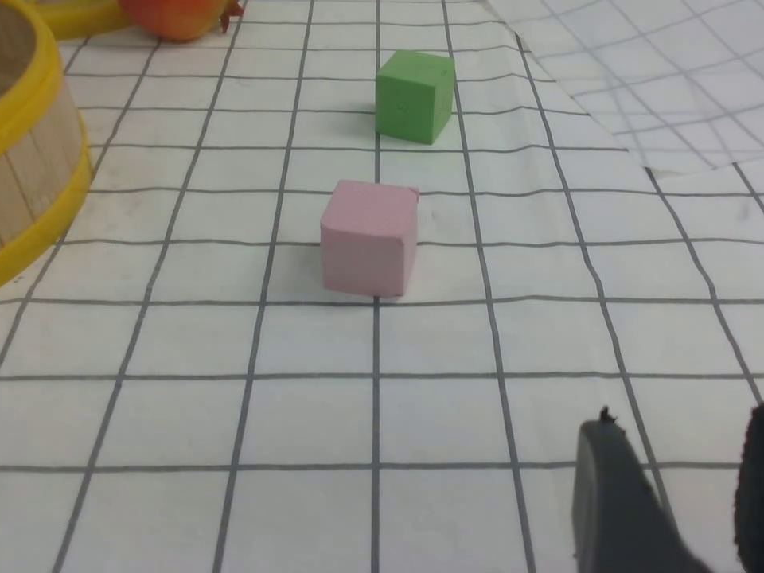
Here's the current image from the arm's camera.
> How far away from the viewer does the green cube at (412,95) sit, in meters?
0.373 m
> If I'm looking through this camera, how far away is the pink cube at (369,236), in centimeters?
28.2 cm
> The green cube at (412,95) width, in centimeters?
4.3 cm
